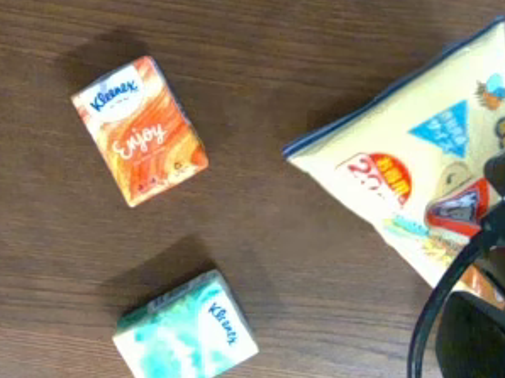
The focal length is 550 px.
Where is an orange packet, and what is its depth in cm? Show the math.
Pixel: (134, 121)
Endpoints: (109, 73), (171, 186)
Span in pixels = sqrt((171 - 109)^2 + (186 - 73)^2) = 129 px
Actual span ≈ 7.5 cm
Depth = focal length * actual span / span in pixels = 550 * 7.5 / 129 = 32.0 cm
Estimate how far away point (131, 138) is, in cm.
32.0
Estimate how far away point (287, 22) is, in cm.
34.0
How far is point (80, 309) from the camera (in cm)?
35.7
